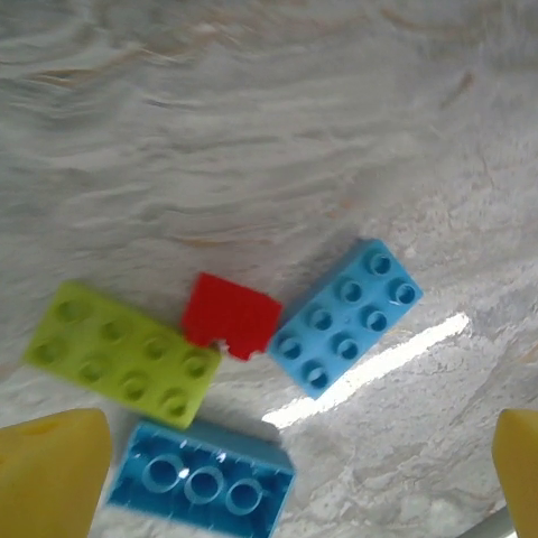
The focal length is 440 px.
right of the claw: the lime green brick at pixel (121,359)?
no
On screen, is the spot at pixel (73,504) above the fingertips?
no
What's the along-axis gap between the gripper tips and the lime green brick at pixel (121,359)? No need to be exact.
~6 centimeters
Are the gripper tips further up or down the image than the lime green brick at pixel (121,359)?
down
